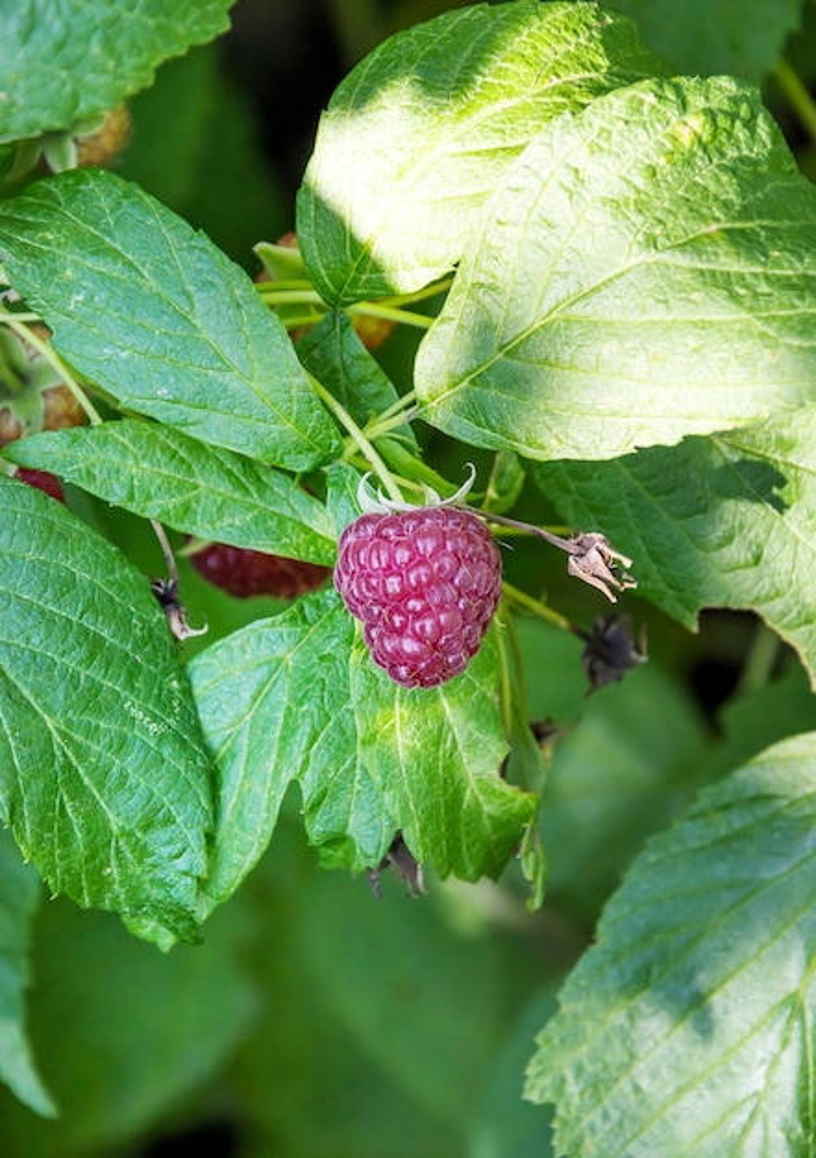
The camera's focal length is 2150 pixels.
Report the point-to-point distance between the raspberry at 420,589 and the green stem at 358,439. (in centimetres) Tell me briefly. -> roughly 2.6 centimetres
For this image, determine the depth of the raspberry at 420,589. (in centimetres) Tell me briefly. -> Depth: 25.0 centimetres.
Which is at a greater distance from the camera, the spot at 774,774 or the green stem at 358,439? Answer in a sentence. -> My answer is the spot at 774,774.
What depth would a depth sensor at the camera report for the dried flower remnant at 600,565 in centimetres? Tell me briefly. -> Looks like 25.0 centimetres.
How far is the spot at 704,356 from me, looking through this camera in centimetres? Answer in a sentence. -> That's 25.0 centimetres.
